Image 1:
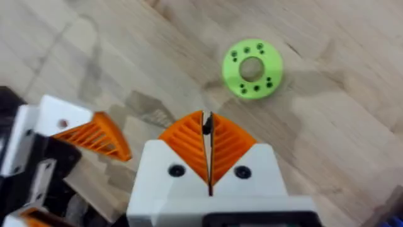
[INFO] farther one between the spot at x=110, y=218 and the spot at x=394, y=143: The spot at x=110, y=218
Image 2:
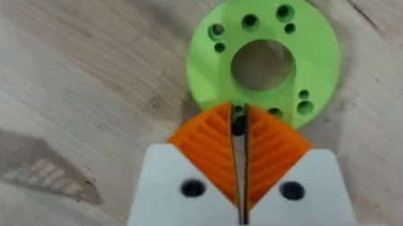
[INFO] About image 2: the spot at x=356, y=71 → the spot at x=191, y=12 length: 10.9 centimeters
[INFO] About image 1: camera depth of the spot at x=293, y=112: 35.9 centimeters
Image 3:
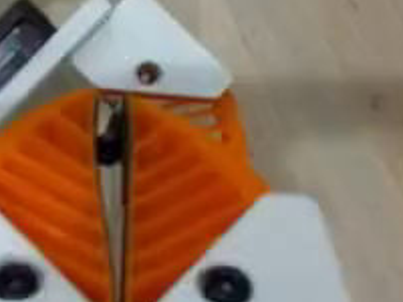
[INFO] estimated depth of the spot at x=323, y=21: 45.0 centimeters
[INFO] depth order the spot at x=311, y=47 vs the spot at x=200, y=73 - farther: The spot at x=311, y=47
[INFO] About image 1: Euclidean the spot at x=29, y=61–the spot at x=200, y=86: 31.8 centimeters
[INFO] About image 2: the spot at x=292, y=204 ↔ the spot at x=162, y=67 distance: 12.9 centimeters
